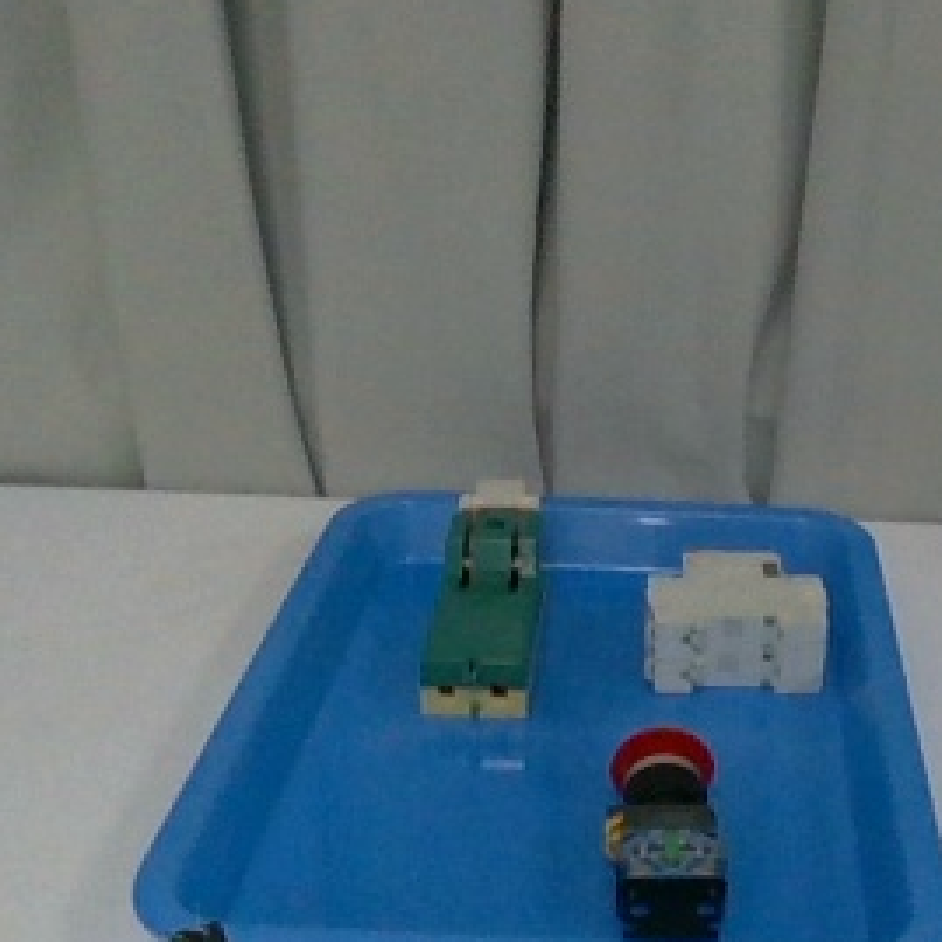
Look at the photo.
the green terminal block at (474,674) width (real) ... 4.3 centimetres
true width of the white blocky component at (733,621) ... 7.5 centimetres
